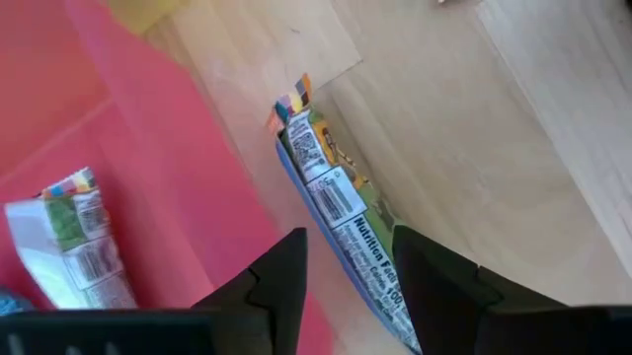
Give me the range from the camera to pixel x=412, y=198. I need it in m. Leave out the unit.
0.136
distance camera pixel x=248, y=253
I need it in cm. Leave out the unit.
14.0
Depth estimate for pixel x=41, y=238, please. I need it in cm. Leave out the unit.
13.9
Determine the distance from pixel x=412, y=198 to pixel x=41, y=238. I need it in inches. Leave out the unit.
6.4
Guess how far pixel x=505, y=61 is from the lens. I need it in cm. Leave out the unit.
12.3
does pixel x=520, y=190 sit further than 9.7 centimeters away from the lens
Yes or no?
yes
